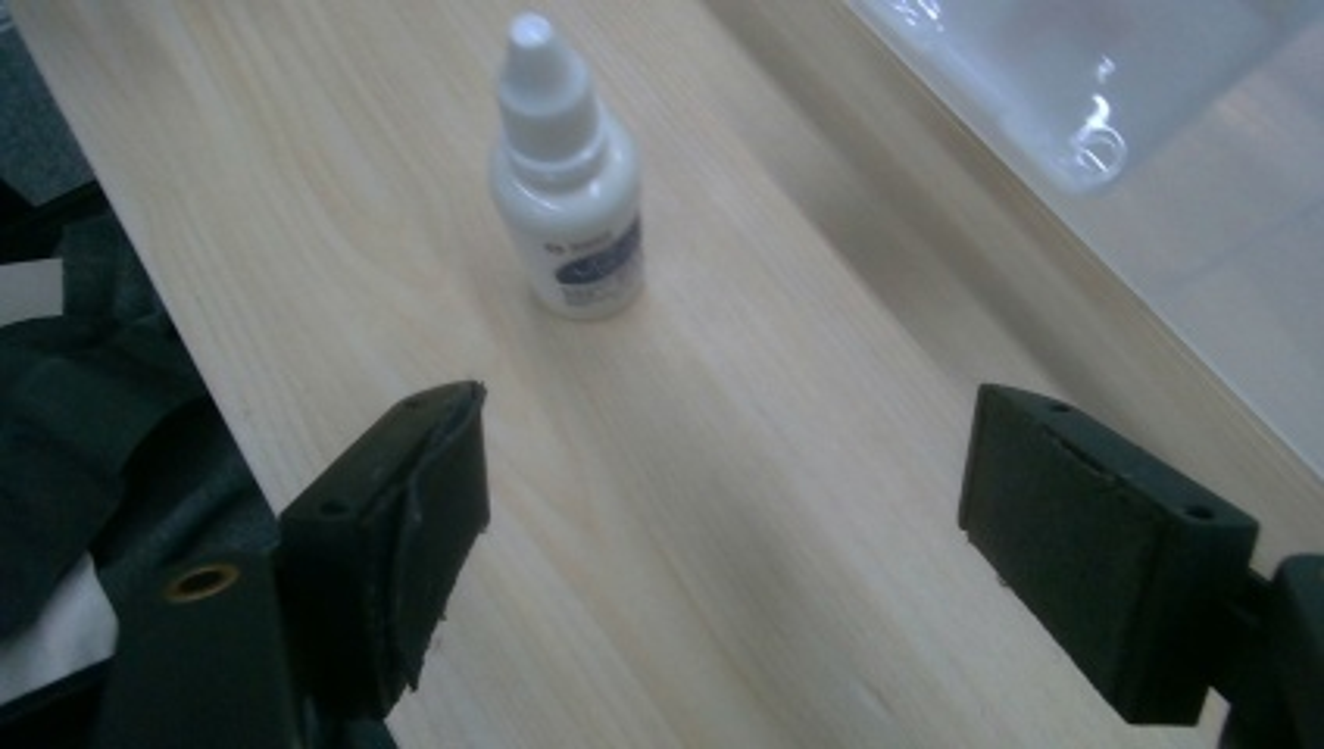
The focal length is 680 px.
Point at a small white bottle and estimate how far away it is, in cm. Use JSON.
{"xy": [563, 154], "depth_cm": 12.0}
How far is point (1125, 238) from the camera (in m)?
0.186
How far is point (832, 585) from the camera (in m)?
0.160
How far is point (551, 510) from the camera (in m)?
0.165
